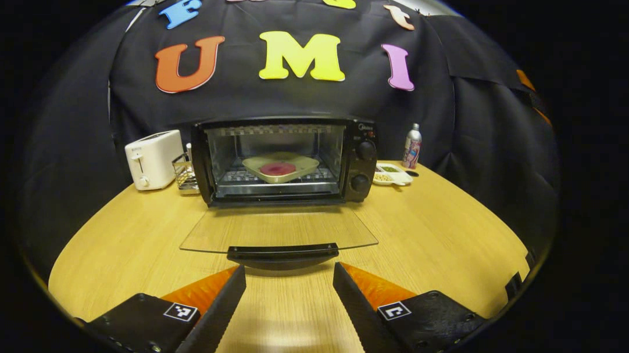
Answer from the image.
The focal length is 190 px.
<question>Quick one: the table at <444, 233> or the bottle at <412, 146>, which is farther out from the camera? Format: JSON</question>
<answer>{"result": "bottle"}</answer>
<question>Identify the one closer to the camera: the electric oven at <361, 166> or the divided snack tray at <393, 173>. Format: JSON</question>
<answer>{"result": "electric oven"}</answer>
<question>does the camera sit more than 30 centimetres from the surface at <403, 78>
Format: JSON</question>
<answer>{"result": true}</answer>
<question>Camera distance of the white toaster at <152, 159> in cm? Format: JSON</question>
<answer>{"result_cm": 32.9}</answer>
<question>Quick one: depth of the surface at <377, 289> in cm? Format: JSON</question>
<answer>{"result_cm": 9.3}</answer>
